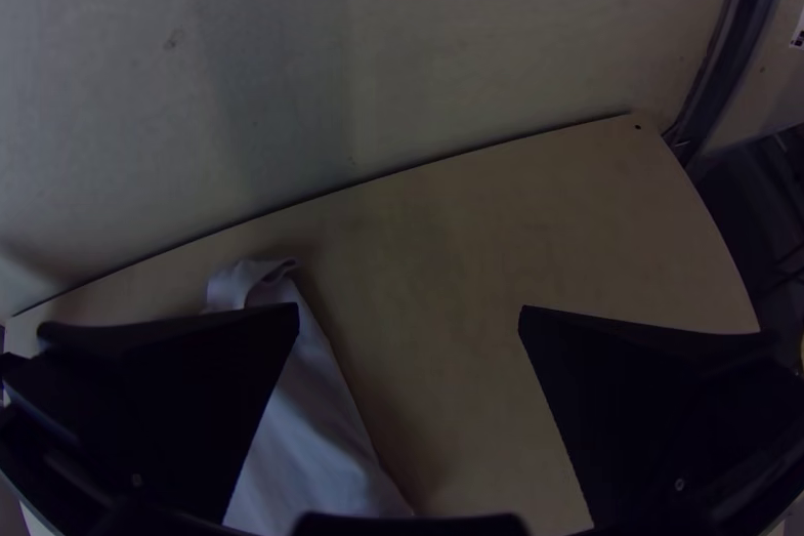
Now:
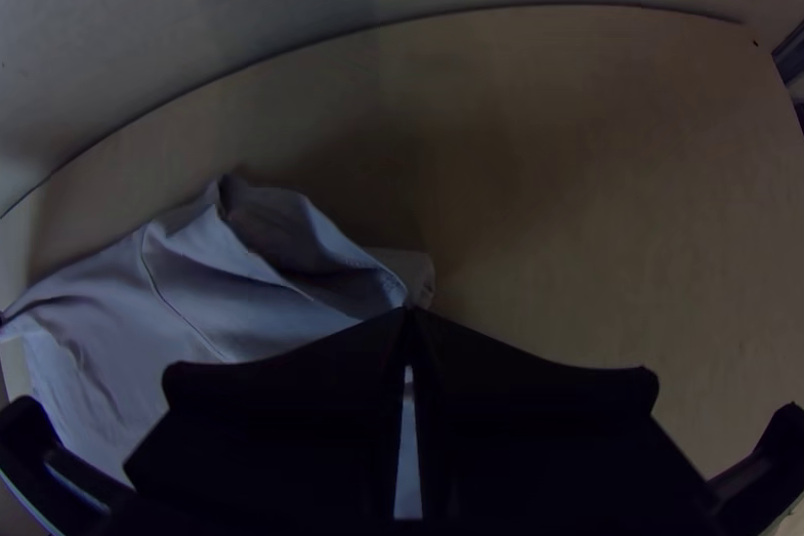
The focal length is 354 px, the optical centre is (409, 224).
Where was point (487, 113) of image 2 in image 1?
[389, 256]
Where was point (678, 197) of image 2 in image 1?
[548, 290]
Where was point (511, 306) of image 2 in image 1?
[414, 389]
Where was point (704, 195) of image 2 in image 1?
[574, 282]
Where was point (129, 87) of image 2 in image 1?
[140, 232]
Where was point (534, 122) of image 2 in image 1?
[423, 257]
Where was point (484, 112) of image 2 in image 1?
[388, 255]
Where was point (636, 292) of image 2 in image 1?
[515, 369]
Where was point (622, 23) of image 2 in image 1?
[498, 158]
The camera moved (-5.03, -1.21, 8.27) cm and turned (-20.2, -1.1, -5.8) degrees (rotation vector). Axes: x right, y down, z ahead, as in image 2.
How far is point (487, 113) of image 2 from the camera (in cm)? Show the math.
Same point in image 1: (389, 256)
Lens distortion: small
Without the rotation = (389, 256) rotated by (20.2, 1.1, 5.8) degrees = (399, 127)
Shift in x = 399 - 487 = -88 px
Pixels from centre = 399 - 409 = -10 px
Depth = (focal length * move right - pixels from centre * move ahead) / shift = (354 * (-5.03) - (-10) * 8.27) / (-88) = (-1780.62 - (-82.7)) / (-88) = -1697.92 / (-88) = 19.3 cm
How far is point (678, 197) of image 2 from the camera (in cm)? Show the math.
Same point in image 1: (548, 290)
Lens distortion: too large to triangulate
Estimated depth ~ 15.9 cm
